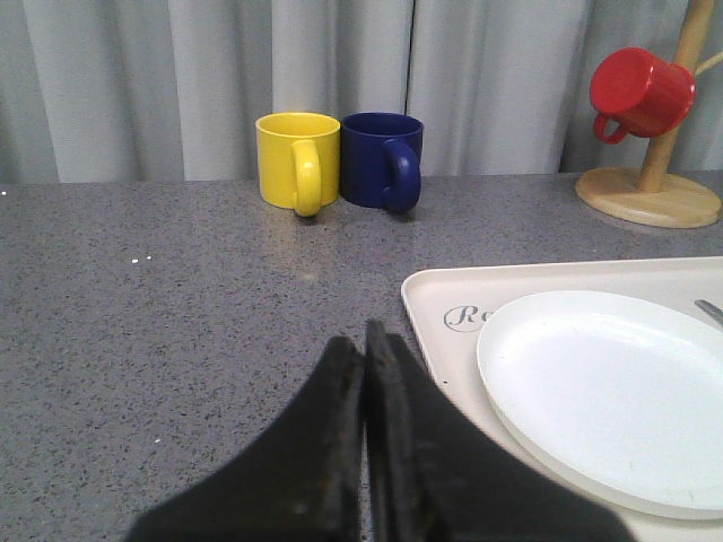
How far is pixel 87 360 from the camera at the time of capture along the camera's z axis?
367 millimetres

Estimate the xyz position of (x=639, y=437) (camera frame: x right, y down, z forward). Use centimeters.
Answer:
(15.8, 10.9, 31.9)

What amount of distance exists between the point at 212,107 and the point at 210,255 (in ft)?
0.666

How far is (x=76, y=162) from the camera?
622 mm

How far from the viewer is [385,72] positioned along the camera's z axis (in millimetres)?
612

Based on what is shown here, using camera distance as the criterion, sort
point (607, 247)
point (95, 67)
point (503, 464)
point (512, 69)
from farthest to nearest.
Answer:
point (512, 69)
point (95, 67)
point (607, 247)
point (503, 464)

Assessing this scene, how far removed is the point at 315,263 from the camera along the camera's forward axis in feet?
1.599

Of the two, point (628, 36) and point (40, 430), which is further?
point (628, 36)

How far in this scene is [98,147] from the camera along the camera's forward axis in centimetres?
62.1

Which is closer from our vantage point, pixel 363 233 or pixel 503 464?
pixel 503 464

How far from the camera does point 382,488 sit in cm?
9.3

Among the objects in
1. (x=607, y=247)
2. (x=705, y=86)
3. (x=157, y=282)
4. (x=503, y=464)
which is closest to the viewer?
(x=503, y=464)

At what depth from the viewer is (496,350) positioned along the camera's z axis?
1.235 feet

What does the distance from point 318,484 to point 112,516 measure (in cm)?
25.7

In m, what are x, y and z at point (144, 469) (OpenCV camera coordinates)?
(-0.115, 0.117, 0.293)

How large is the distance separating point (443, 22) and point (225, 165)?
29.0 cm

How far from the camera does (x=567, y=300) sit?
416mm

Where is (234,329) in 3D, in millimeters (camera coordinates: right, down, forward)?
(-93, 60, 401)

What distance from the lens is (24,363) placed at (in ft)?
1.192

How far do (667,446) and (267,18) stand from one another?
0.533m

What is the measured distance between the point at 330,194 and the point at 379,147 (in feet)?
0.254

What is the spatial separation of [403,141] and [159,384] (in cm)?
32.8

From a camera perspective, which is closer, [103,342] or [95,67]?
[103,342]
